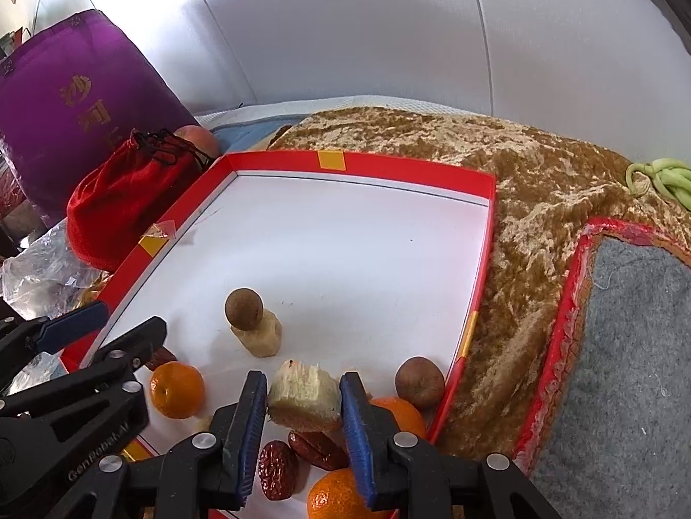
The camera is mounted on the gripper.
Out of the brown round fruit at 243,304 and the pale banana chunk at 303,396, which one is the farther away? The brown round fruit.
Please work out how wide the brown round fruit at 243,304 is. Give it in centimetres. 2.1 cm.
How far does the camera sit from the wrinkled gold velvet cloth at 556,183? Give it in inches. 7.0 in.
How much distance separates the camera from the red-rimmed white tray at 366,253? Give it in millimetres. 206 mm.
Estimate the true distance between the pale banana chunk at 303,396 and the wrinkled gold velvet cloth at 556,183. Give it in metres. 0.253 m.
